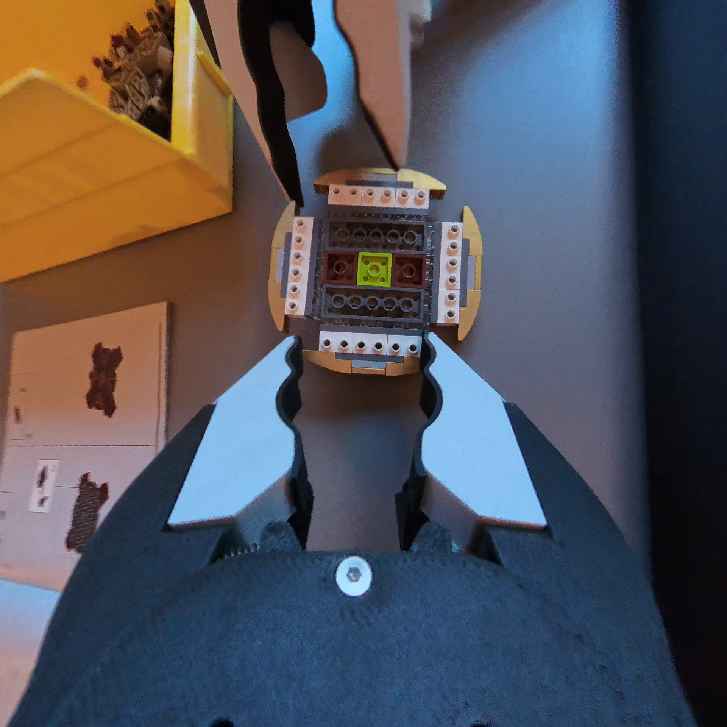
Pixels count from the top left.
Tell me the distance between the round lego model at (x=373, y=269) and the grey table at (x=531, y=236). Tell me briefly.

3.0 inches

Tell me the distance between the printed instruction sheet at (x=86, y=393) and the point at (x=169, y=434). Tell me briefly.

3.4 inches

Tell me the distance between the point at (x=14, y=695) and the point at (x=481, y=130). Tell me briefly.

18.5 inches

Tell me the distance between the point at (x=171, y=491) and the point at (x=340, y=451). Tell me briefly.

4.0 inches

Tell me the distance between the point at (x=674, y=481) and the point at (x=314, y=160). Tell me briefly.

9.1 inches

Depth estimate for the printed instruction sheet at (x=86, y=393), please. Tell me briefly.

Close to 9.0 inches.

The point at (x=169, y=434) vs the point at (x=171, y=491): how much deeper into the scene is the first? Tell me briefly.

by 5.2 inches

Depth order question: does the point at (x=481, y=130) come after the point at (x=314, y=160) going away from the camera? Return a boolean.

false

